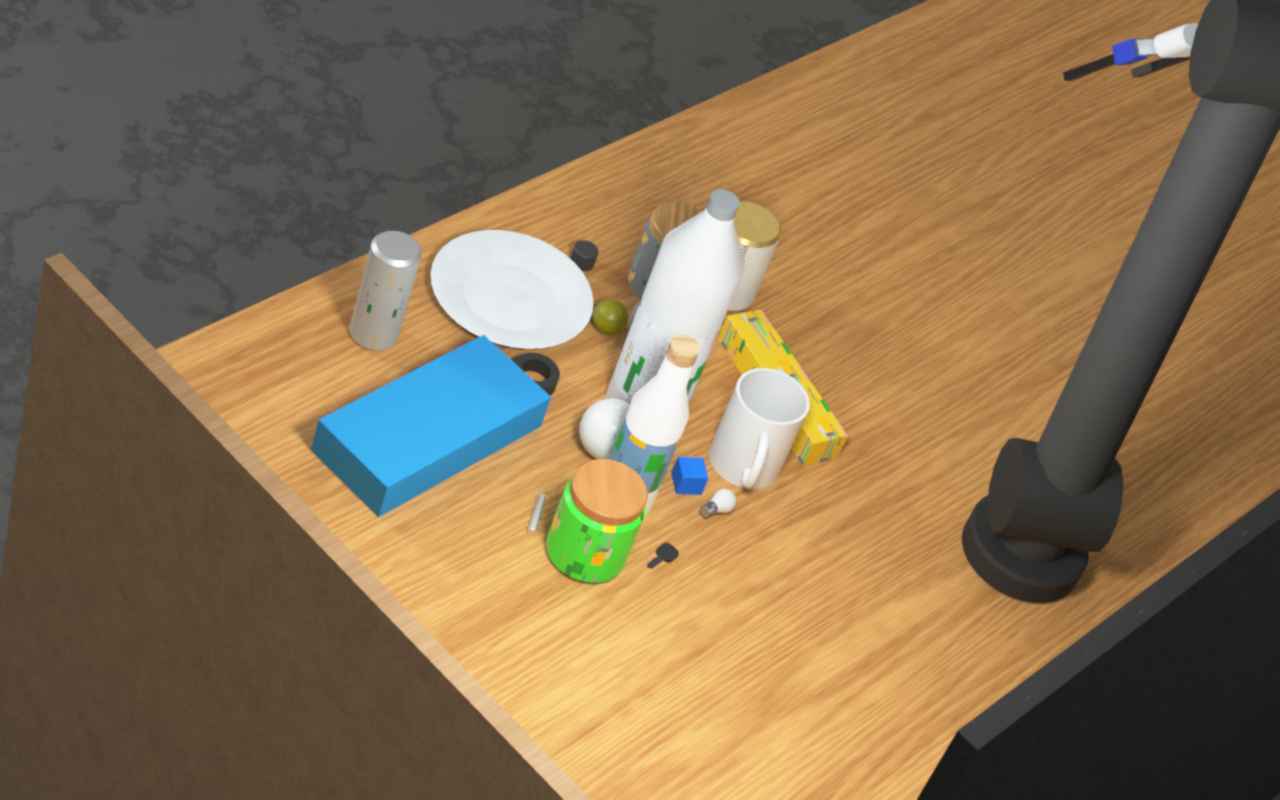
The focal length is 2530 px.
how far is it the surface at 441,211 to the can @ 385,290 Answer: 1.34 m
What distance separates the bulb @ 719,503 from the camera? Answer: 2.65 m
Give the 3D distance separating the box @ 771,352 and the bulb @ 719,503. Answer: 0.23 m
